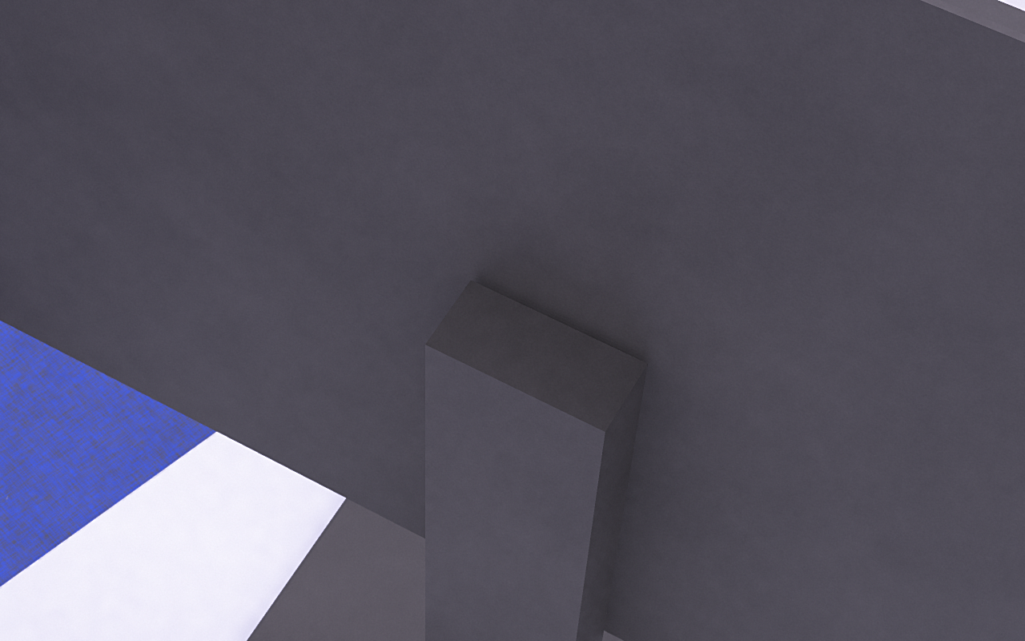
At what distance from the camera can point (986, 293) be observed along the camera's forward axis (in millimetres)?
455

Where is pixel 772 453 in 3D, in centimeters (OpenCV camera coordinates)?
(7.1, 3.6, 54.8)

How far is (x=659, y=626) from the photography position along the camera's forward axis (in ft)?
2.156

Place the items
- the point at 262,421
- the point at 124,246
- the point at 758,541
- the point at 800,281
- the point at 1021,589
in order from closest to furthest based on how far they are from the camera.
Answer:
the point at 800,281 < the point at 1021,589 < the point at 758,541 < the point at 124,246 < the point at 262,421

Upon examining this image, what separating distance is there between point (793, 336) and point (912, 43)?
0.112m

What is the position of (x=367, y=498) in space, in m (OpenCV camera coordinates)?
(-0.050, 0.062, 0.697)

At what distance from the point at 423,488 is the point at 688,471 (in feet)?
0.405

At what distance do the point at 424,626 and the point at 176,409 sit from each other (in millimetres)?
142

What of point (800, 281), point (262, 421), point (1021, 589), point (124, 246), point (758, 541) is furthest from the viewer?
point (262, 421)

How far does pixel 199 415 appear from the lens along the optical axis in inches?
28.21

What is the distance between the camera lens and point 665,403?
557 mm

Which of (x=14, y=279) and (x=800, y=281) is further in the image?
(x=14, y=279)

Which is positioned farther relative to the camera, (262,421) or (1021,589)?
(262,421)

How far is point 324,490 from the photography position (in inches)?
33.00

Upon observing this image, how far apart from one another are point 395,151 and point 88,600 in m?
0.345

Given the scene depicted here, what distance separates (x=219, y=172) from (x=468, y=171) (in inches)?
3.84

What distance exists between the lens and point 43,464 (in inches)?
68.34

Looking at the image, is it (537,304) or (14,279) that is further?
(14,279)

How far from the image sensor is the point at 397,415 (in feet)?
2.103

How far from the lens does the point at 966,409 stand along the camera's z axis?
0.490 metres

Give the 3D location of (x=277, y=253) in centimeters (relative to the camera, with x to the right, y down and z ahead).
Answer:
(-7.1, -2.0, 60.4)

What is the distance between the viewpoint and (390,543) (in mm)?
814

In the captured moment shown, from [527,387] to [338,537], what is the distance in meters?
0.295
